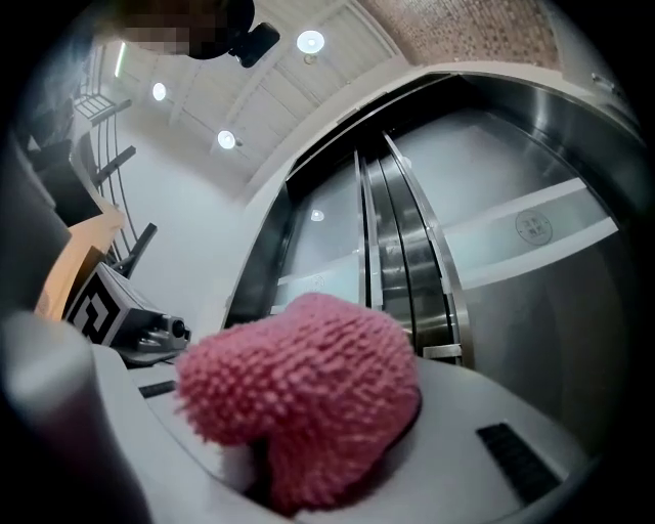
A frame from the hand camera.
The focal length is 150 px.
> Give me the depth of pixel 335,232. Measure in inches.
Estimated at 33.2 inches.
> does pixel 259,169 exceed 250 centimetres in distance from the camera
yep
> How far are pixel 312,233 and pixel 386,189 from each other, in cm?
52.2 centimetres or so.
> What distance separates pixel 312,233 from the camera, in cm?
I'd estimate 100.0 centimetres.
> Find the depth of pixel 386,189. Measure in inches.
Close to 27.7 inches.
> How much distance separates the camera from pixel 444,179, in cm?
Roughly 51.8 centimetres.
